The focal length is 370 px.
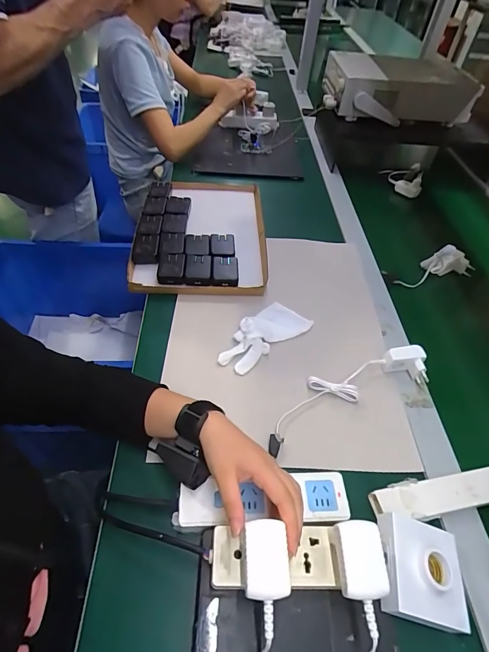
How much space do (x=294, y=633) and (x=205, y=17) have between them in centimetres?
215.8

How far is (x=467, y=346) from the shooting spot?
3.369ft

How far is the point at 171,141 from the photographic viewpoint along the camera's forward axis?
90.2 cm

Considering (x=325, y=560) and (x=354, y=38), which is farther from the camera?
(x=354, y=38)

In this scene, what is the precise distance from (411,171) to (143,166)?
28.86 inches

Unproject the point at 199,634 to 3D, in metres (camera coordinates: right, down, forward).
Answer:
(-0.041, 0.285, 0.338)

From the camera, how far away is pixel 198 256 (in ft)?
2.20

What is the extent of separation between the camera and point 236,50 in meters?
1.51

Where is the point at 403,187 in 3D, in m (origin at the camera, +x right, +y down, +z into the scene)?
(0.406, -0.355, 0.940)

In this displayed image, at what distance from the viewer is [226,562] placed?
0.35m

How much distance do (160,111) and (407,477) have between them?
89.2 cm

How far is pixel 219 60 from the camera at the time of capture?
1.64 m

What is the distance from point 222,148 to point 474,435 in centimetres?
110.5

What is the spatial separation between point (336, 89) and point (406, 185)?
0.30 m

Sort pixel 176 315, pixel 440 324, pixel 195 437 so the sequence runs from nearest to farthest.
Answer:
pixel 195 437 → pixel 176 315 → pixel 440 324

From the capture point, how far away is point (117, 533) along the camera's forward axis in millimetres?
408

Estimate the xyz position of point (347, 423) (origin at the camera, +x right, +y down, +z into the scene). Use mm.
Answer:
(155, 147, 550)

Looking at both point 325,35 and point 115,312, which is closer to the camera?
point 115,312

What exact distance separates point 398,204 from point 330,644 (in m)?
0.95

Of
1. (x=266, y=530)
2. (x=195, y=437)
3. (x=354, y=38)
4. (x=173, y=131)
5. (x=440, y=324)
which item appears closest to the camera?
(x=266, y=530)

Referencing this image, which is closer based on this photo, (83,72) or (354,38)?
(83,72)

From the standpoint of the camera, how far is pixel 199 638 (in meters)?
0.34

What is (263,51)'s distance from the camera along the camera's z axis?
150.8 centimetres
